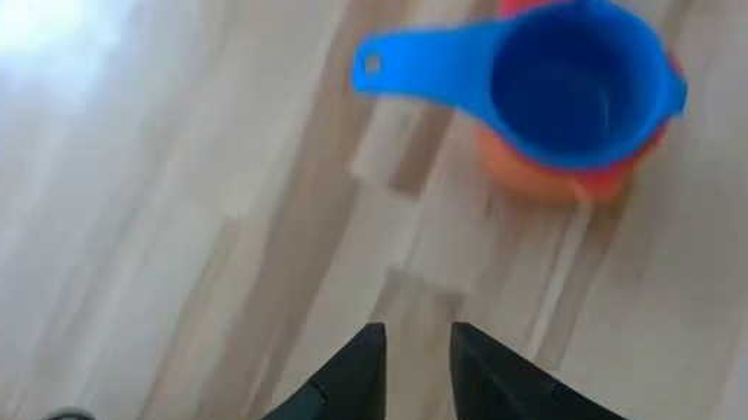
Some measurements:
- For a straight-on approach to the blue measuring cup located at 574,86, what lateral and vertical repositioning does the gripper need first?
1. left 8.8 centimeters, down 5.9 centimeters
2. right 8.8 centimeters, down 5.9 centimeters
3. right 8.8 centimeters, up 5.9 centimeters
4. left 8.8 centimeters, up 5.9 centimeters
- 3.
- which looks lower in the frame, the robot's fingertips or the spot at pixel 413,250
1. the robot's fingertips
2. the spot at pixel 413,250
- 1.
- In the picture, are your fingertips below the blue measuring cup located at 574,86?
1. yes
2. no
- 1.
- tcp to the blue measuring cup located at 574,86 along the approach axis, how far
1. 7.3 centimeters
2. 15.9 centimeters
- 2.
